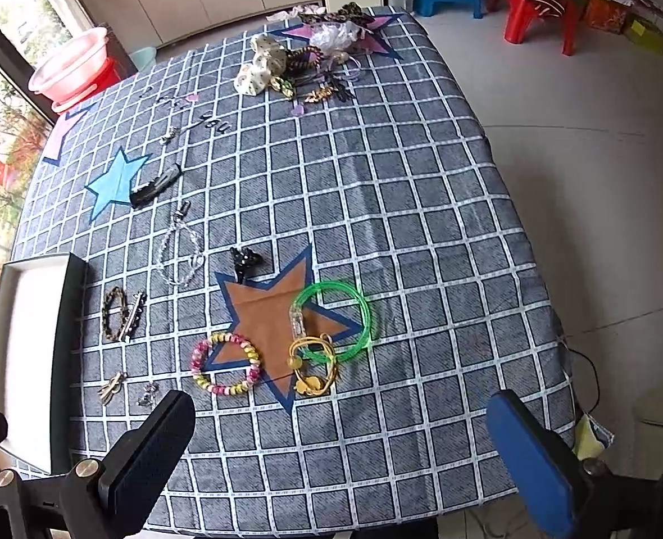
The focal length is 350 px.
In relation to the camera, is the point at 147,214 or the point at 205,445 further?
the point at 147,214

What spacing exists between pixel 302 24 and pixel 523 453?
67.2cm

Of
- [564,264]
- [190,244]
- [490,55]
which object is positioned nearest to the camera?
[190,244]

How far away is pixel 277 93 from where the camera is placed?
447 mm

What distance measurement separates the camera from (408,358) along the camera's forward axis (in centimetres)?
30.4

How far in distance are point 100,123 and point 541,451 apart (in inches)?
28.84

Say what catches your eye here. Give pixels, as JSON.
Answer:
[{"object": "green bangle", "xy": [340, 320]}]

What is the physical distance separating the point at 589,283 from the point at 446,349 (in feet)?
2.85

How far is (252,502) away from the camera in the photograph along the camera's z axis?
0.895ft

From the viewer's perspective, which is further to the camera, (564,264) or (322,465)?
(564,264)

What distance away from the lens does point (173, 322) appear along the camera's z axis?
345 mm

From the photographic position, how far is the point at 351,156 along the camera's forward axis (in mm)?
389

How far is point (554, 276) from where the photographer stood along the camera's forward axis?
2.834ft

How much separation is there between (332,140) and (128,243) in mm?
287

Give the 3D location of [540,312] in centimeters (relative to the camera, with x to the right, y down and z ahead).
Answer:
(21.0, 4.0, 30.0)

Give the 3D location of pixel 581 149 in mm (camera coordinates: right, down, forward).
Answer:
(939, -477, 1002)

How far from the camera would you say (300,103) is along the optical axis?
433mm

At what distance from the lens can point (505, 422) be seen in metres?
0.09
